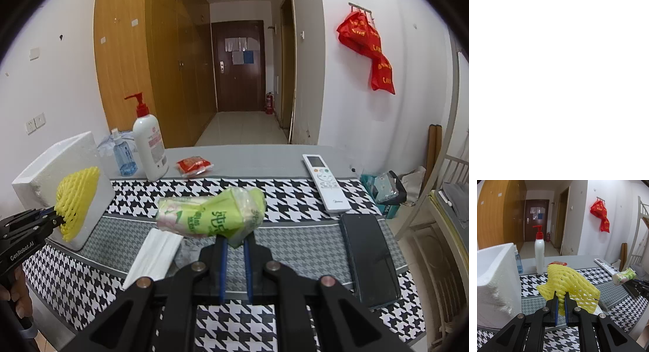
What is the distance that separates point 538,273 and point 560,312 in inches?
10.13

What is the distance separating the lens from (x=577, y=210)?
1.268 metres

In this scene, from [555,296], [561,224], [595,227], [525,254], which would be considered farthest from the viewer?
[561,224]

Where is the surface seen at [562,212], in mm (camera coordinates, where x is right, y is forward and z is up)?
(-1, 2253, 1757)

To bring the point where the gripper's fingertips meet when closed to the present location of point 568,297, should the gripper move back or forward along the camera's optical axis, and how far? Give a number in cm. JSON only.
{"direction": "back", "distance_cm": 3.3}

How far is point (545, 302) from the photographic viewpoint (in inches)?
9.00

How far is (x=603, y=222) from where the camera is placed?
1195mm

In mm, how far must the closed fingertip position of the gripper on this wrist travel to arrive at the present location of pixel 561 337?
126

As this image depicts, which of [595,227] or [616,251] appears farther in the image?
[616,251]

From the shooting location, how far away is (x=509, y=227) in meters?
1.218

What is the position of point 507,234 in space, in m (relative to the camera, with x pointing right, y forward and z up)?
(-0.988, 1.128, 0.588)

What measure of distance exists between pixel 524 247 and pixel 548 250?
1.053m

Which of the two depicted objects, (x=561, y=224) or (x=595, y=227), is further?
(x=561, y=224)

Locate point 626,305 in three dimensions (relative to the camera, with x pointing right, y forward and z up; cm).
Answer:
(25.8, 22.6, -15.1)

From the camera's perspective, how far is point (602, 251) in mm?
1632

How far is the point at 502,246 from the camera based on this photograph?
0.564 feet

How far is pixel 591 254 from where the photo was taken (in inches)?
61.88

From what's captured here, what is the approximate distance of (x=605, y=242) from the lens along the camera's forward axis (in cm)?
152.8

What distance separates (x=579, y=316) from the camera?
64mm

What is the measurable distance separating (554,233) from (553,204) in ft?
4.681

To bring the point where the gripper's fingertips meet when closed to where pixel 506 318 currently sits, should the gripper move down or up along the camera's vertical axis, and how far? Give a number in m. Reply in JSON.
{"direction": "down", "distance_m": 0.050}

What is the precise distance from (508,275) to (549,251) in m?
2.557

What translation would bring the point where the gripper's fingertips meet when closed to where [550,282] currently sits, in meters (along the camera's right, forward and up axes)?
(-0.018, 0.001, 0.018)

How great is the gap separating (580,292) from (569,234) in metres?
1.779

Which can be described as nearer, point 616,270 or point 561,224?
point 616,270

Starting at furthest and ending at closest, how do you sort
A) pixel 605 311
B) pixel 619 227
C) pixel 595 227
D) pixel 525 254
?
pixel 525 254 > pixel 619 227 > pixel 595 227 > pixel 605 311

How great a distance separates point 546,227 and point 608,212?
2.845m
